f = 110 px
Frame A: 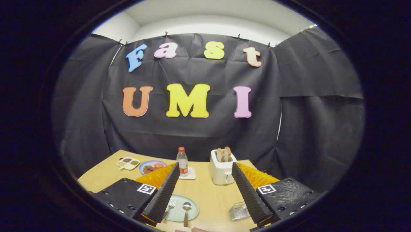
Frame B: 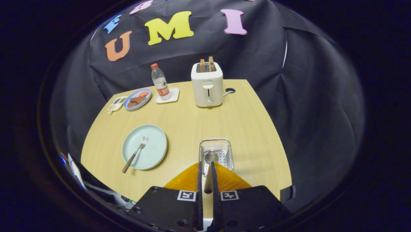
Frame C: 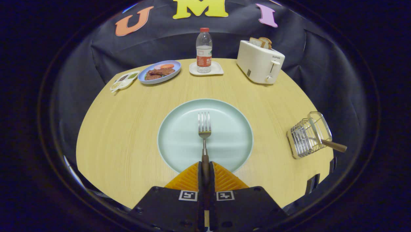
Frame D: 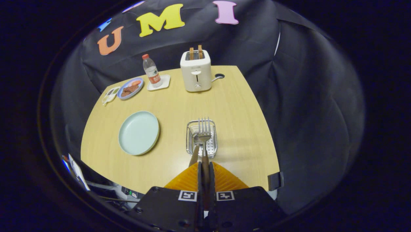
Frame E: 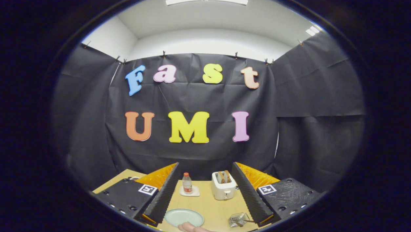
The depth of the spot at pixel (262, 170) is 821 millimetres.
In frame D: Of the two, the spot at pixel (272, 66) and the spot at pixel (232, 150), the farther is the spot at pixel (272, 66).
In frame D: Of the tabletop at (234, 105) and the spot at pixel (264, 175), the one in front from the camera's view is the spot at pixel (264, 175).
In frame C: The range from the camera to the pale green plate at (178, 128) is 245 millimetres.
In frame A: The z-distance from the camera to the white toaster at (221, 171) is 437 millimetres.
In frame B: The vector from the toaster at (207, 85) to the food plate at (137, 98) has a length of 453 millimetres.
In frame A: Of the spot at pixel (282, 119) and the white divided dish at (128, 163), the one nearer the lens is the white divided dish at (128, 163).
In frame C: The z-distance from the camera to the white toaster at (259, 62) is 284 millimetres.
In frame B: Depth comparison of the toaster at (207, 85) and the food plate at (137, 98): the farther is the food plate.
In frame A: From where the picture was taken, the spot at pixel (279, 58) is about 726 millimetres away.
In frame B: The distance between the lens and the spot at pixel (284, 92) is 668 millimetres.
